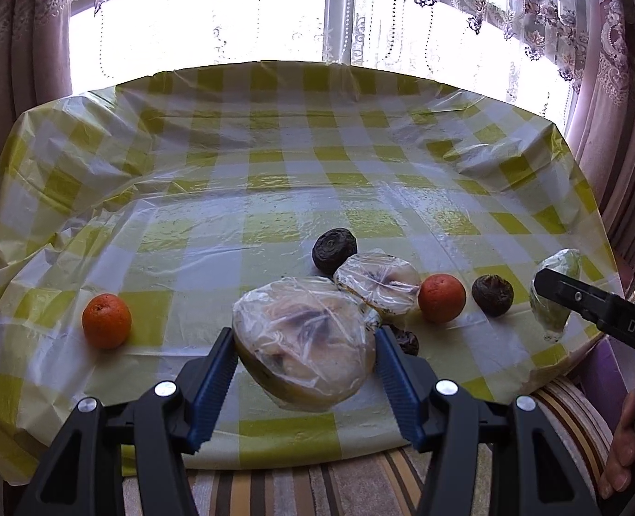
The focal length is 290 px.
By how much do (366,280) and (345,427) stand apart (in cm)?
10.0

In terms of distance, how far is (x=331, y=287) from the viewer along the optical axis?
130 mm

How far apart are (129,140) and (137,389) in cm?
43.8

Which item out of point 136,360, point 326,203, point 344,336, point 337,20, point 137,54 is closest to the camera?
point 344,336

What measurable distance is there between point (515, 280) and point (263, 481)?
29.5 cm

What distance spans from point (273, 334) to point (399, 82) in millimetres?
677

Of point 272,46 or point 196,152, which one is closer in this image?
point 196,152

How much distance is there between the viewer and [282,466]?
0.127 meters

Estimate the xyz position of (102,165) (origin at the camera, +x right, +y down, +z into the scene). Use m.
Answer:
(-0.334, -0.147, 0.337)

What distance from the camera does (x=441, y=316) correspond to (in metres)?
0.191

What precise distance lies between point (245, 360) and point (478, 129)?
61.2cm

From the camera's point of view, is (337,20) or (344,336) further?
(337,20)

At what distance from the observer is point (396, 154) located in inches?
19.60

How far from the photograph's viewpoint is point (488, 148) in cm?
45.1

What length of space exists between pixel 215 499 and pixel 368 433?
96 millimetres

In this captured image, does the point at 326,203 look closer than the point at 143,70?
Yes

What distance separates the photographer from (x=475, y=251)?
28.8 centimetres

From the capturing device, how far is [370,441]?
13.9cm

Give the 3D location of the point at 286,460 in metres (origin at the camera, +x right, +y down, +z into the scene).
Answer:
(-0.016, 0.112, 0.128)

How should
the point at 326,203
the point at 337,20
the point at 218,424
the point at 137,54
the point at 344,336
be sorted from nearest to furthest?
the point at 344,336 → the point at 218,424 → the point at 326,203 → the point at 137,54 → the point at 337,20

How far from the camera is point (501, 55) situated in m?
0.586

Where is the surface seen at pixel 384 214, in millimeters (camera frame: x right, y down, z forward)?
(80, -52, 331)

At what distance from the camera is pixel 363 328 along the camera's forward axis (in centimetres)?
11.3
